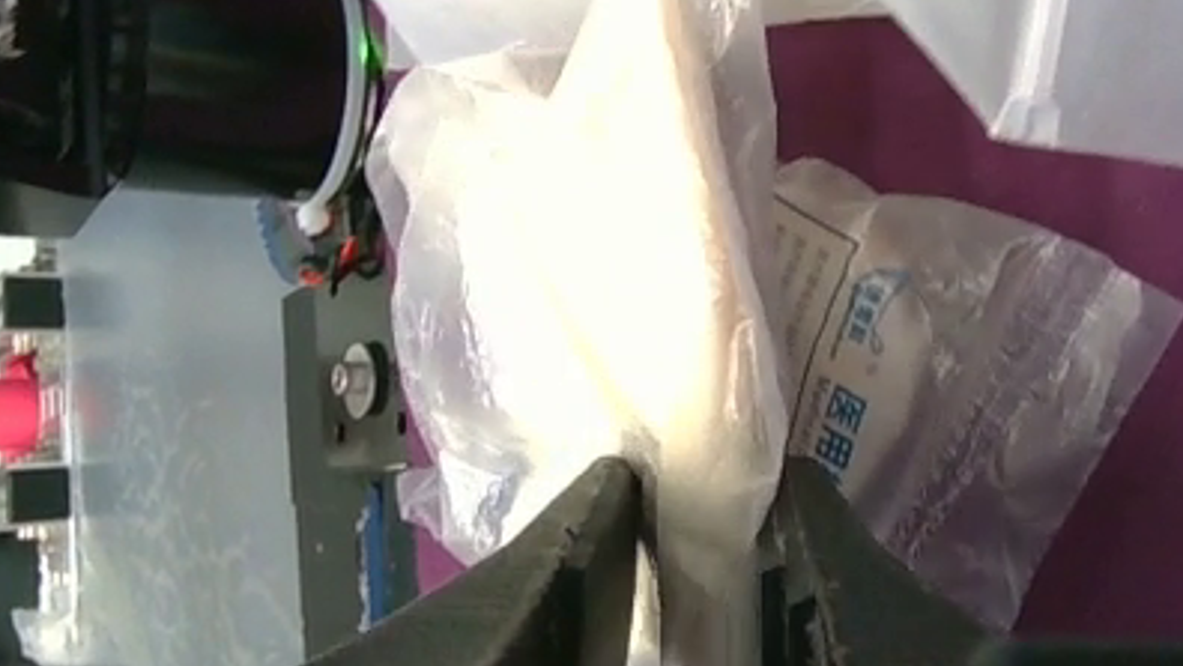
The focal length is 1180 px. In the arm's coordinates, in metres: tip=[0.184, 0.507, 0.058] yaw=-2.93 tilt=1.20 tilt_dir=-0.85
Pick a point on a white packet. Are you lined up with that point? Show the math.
White packet: pixel (584, 324)
Going straight down, the gripper lands at: (867, 469)
Gap right in the image ~ 0.000 m
Gap up in the image ~ 0.018 m
Image right, in the arm's axes = (cos(yaw), sin(yaw)) = (cos(-2.93), sin(-2.93)) = (-0.978, -0.210)
Image up, in the arm's axes = (-sin(yaw), cos(yaw)) = (0.210, -0.978)
Move = gap right * image right + gap up * image up = 0.000 * (-0.978, -0.210) + 0.018 * (0.210, -0.978) = (0.004, -0.018) m
Goal = tip + move = (0.184, 0.507) + (0.004, -0.018) = (0.188, 0.489) m
Distance to move = sqrt(0.004**2 + (-0.018)**2) = 0.018 m
Lined up (within 0.02 m)? 0.018 < 0.02, so yes
